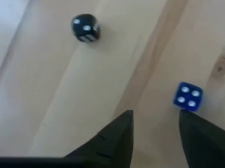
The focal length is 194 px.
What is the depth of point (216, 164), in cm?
6.7
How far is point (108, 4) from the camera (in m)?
0.131
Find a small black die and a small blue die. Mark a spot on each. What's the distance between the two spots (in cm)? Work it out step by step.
Small black die: at (86, 28), depth: about 11.7 cm
Small blue die: at (188, 95), depth: about 10.6 cm
Offset across the image: about 7.2 cm
Depth offset = 11.7 - 10.6 = 1.1 cm
Straight-line distance = sqrt(offset across the image^2 + depth offset^2) = sqrt(7.2^2 + 1.1^2) = 7.3 cm
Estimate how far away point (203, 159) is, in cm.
7.6
